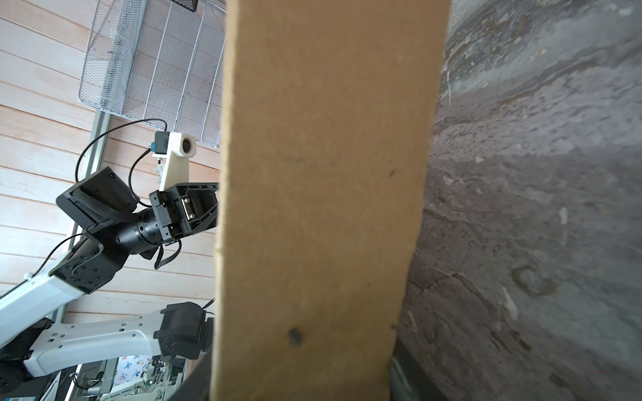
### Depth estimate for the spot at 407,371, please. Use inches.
Around 2.8in.

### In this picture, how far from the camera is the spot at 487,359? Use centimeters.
10.5cm.

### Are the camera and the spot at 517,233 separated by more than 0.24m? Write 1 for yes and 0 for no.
0

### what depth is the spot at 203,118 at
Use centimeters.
Roughly 64.3cm from the viewpoint.

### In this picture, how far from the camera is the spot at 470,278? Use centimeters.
Approximately 11.9cm.

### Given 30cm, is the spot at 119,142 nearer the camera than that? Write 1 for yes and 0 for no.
0

